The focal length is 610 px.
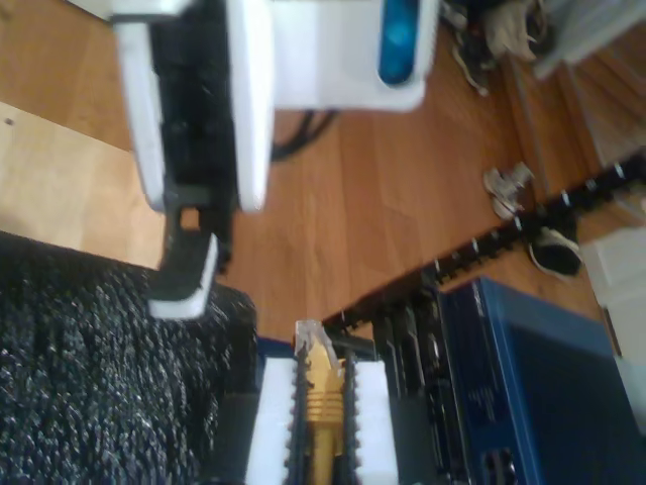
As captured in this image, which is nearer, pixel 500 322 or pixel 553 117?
pixel 500 322

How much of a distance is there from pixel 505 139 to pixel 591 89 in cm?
61.6

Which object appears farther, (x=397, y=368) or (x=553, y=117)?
(x=553, y=117)

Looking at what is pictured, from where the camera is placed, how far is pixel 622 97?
3.676 meters

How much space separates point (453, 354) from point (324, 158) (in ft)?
6.169

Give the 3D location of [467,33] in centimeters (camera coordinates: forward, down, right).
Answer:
(374.8, -124.7, 83.3)

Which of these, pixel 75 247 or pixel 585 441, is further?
pixel 75 247

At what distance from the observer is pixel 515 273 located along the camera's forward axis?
284.9cm

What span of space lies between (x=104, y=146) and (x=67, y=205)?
0.324ft

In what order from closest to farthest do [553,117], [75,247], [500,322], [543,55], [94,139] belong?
[500,322], [75,247], [94,139], [553,117], [543,55]

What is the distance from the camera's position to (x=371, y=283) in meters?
2.228

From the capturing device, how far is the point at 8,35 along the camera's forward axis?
1.668 m

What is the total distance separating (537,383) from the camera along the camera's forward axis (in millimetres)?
521

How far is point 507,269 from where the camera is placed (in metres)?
2.814

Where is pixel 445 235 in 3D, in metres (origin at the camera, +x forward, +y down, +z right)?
(2.686, -0.018, 0.504)

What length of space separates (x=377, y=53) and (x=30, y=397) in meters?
0.354

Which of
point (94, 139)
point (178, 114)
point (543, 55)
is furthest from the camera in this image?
point (543, 55)

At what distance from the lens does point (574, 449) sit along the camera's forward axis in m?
0.516

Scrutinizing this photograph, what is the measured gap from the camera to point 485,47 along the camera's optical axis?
374.4 centimetres

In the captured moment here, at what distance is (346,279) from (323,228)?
0.198m

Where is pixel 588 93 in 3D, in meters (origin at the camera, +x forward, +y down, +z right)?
(3.577, -0.845, 1.493)

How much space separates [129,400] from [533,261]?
9.053 ft

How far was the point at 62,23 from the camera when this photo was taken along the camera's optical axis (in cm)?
181.1
